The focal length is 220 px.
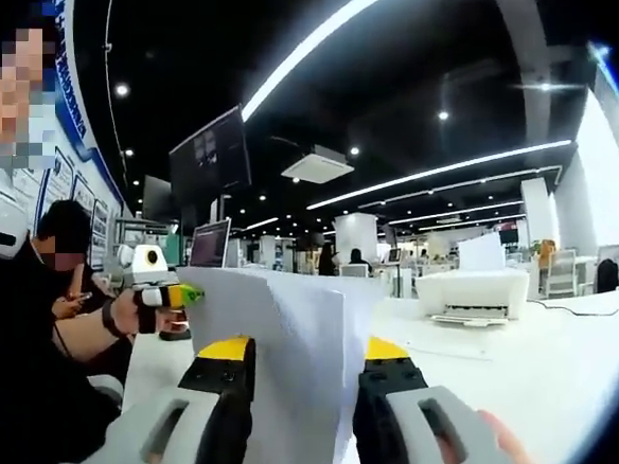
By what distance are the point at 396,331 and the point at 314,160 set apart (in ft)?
10.206

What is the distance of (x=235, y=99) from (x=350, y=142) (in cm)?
191.6

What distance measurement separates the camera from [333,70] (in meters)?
1.949

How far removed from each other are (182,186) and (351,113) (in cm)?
248.9

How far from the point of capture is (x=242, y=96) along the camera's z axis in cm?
226.4

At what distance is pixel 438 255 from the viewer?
5184 millimetres

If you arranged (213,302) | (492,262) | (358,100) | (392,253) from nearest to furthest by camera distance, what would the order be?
(213,302), (492,262), (358,100), (392,253)

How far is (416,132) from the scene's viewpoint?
2.974 metres

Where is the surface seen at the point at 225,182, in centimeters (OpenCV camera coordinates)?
(-34.4, -20.5, 85.6)

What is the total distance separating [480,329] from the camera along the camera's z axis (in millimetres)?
446

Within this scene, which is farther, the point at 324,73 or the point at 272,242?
the point at 272,242

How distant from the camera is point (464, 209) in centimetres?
528.5

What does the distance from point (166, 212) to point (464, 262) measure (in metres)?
1.937

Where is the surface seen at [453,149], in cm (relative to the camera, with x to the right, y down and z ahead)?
(262.9, -151.2, 326.1)

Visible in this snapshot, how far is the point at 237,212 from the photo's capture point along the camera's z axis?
543.8cm

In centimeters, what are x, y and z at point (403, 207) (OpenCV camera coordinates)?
(264.0, -71.0, 587.1)

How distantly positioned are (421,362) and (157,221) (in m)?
1.752

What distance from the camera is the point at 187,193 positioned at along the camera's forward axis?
99.7cm

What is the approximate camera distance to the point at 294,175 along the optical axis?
12.798 feet

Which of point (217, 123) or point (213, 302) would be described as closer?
point (213, 302)

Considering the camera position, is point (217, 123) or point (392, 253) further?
point (392, 253)

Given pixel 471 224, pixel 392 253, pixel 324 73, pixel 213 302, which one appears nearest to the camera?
pixel 213 302

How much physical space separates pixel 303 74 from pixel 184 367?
8.572 feet
